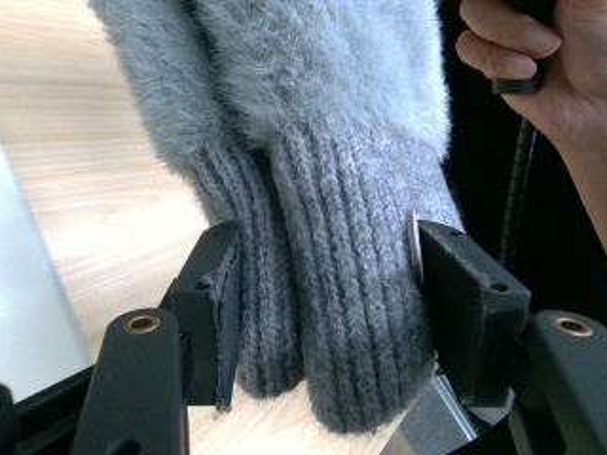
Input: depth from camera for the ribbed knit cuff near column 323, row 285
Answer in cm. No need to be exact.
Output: 9 cm
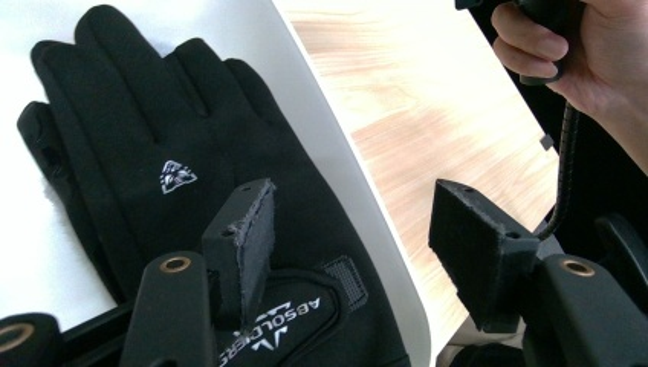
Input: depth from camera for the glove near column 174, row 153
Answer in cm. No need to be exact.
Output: 14 cm
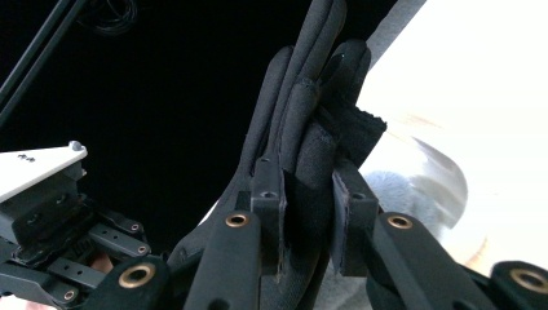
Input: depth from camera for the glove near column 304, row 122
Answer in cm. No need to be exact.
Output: 9 cm
